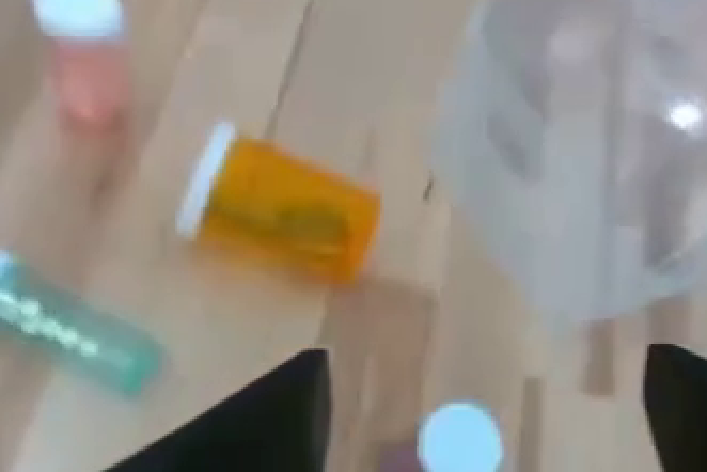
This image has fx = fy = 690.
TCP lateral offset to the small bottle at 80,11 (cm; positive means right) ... -12.4
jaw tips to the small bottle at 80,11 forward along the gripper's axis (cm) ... 14.5
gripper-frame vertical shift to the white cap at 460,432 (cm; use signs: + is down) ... 6.9
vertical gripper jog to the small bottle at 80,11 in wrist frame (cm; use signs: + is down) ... -5.4
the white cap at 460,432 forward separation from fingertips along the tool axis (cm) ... 8.6
